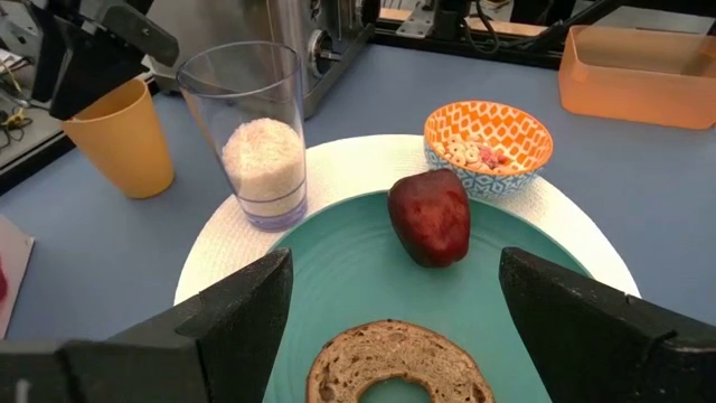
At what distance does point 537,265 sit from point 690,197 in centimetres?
41.2

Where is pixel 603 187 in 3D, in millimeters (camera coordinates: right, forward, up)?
(259, 384, 20)

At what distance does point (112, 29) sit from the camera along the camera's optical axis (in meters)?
0.228

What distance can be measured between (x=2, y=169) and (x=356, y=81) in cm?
44.4

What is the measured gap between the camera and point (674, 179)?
391 mm

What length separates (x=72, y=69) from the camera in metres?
0.264

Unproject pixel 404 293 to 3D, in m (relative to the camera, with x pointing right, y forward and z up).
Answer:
(0.035, 0.288, -0.070)

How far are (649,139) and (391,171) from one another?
0.329m

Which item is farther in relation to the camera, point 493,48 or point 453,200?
point 493,48

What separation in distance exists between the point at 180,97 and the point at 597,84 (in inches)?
22.30

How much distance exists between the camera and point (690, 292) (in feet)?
0.964

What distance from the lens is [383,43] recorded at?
0.657m

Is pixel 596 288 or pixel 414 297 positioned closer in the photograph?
pixel 596 288

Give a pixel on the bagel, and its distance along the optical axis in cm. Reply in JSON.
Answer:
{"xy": [397, 364], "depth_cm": 22.5}

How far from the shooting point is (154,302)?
0.965ft

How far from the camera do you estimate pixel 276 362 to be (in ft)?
0.811

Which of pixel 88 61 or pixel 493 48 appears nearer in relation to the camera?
pixel 88 61

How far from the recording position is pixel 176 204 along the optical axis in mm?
375
